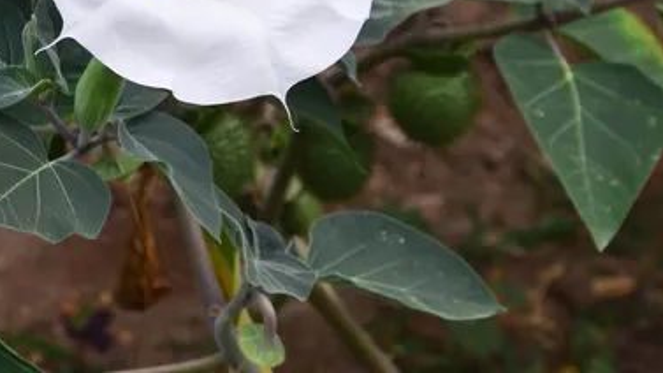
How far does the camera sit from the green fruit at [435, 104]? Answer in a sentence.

The depth is 822 mm.

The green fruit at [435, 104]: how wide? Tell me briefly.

Best guess: 33 mm.

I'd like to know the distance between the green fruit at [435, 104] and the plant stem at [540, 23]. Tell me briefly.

59 mm or so.

